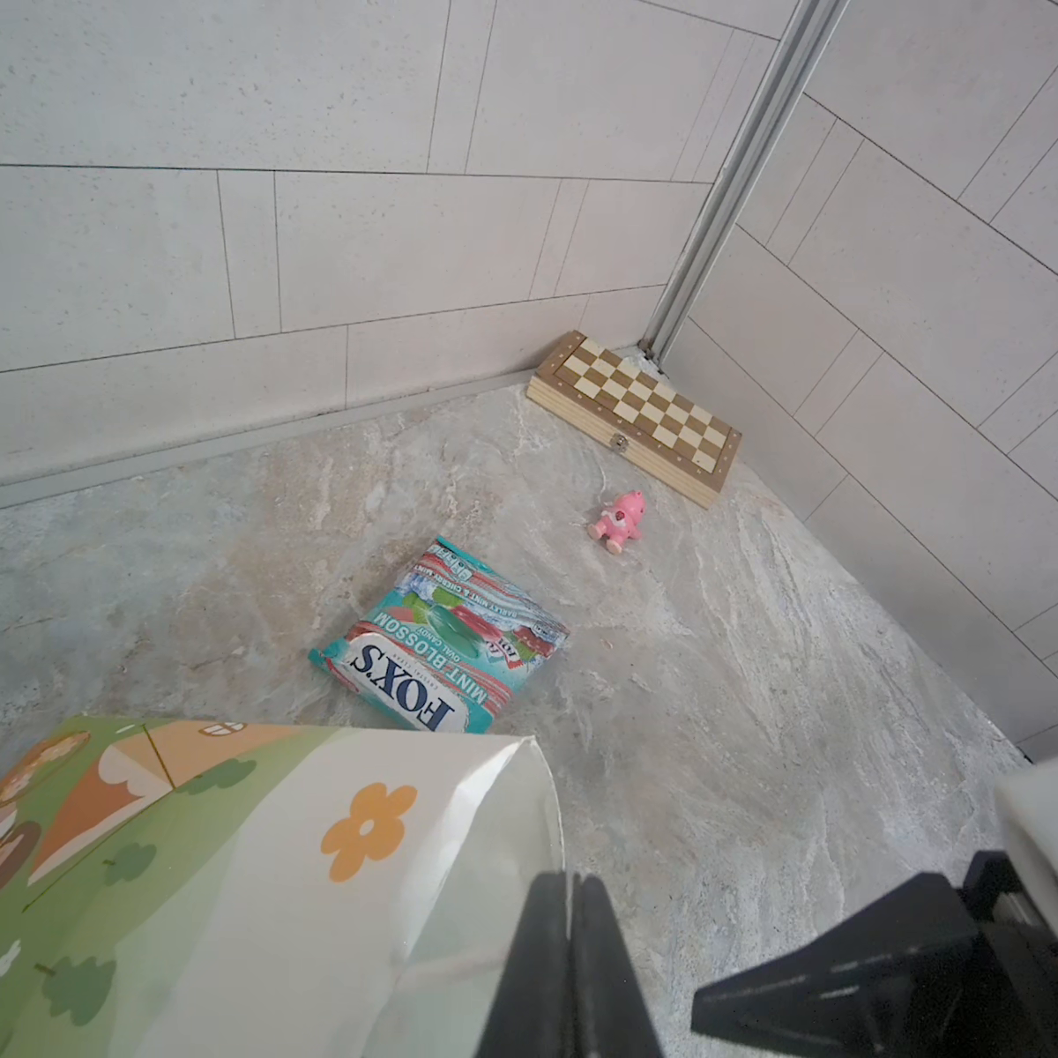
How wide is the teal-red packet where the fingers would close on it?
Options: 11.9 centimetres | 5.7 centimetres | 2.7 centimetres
11.9 centimetres
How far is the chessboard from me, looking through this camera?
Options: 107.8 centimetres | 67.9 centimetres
67.9 centimetres
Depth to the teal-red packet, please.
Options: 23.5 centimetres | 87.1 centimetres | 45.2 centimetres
45.2 centimetres
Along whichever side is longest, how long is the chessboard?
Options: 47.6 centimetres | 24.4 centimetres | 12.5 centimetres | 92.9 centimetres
24.4 centimetres
